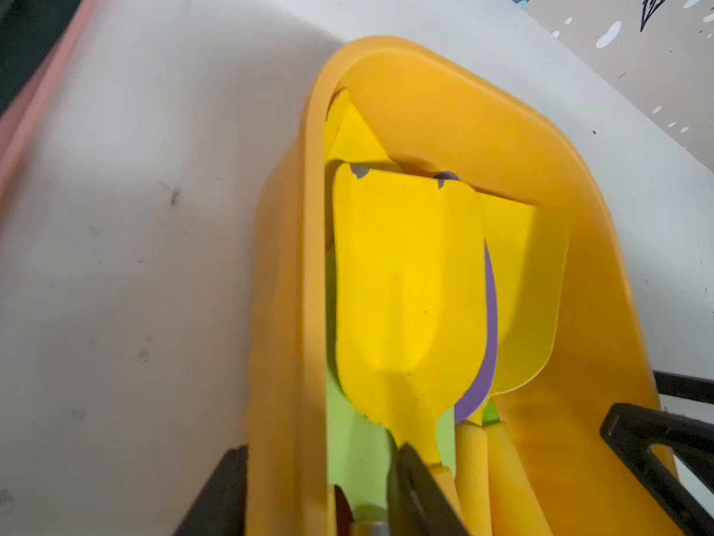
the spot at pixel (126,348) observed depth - 11.7 centimetres.
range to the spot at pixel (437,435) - 13.2 centimetres.
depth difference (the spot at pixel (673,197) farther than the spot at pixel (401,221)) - 33.6 centimetres.
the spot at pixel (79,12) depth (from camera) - 12.7 centimetres.
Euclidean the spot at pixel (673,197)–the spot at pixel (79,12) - 57.6 centimetres.
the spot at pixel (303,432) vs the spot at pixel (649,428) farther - The spot at pixel (649,428).
